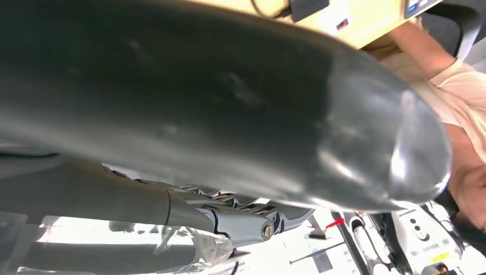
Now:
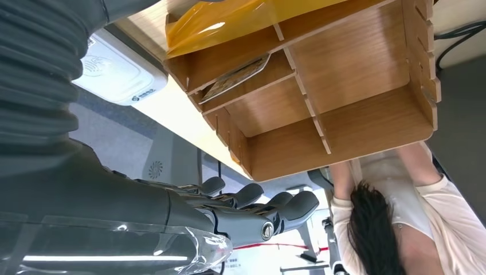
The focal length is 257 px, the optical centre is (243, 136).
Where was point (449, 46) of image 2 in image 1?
out of view
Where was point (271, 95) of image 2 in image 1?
out of view
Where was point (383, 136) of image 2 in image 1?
out of view
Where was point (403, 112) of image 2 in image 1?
out of view
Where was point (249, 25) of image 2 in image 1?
out of view
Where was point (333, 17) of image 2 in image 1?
out of view
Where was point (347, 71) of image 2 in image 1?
out of view
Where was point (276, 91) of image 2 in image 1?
out of view
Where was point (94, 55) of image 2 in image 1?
out of view
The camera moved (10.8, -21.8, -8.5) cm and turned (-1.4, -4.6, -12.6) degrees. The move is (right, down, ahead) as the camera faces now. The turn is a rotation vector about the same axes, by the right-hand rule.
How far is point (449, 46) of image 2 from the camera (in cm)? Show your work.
Same point in image 1: out of view, so can't triangulate
Depth by eye: about 30.5 cm
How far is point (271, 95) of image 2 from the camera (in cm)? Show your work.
Same point in image 1: out of view, so can't triangulate
Depth by eye: about 27.5 cm
